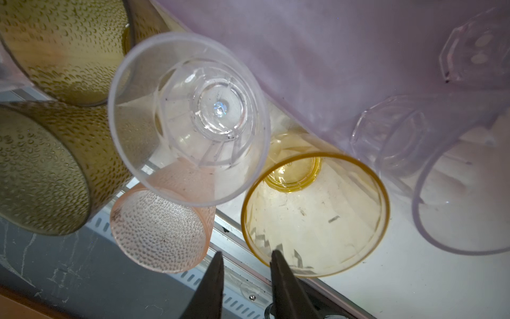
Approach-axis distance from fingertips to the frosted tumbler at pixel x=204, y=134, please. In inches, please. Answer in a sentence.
Counting only the direction the gripper points, the frosted tumbler at pixel x=204, y=134 is ahead of the jaw tips by 4.3 in.
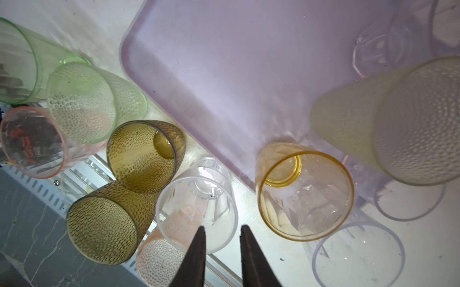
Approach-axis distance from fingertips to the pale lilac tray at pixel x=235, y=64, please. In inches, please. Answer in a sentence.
Counting only the direction the gripper points, the pale lilac tray at pixel x=235, y=64 is ahead of the jaw tips by 6.6 in.
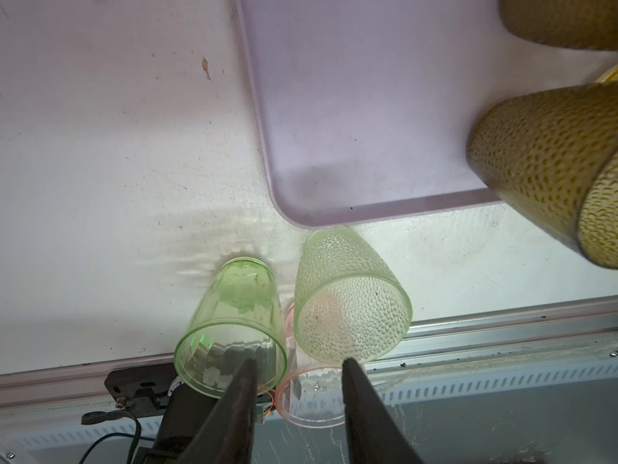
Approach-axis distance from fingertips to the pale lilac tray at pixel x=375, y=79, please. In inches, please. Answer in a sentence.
Counting only the direction the gripper points, the pale lilac tray at pixel x=375, y=79 is ahead of the jaw tips by 5.1 in.
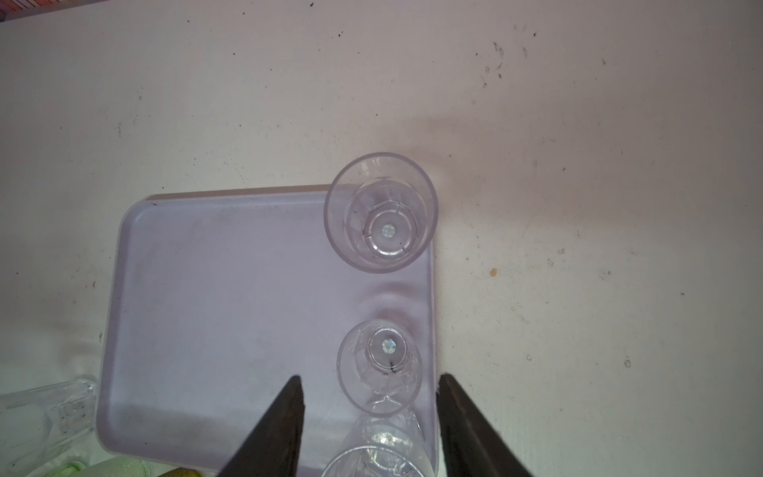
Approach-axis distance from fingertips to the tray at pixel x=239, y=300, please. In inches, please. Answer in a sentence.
Counting only the direction the gripper points, the tray at pixel x=239, y=300 is ahead of the jaw tips by 7.0 in.
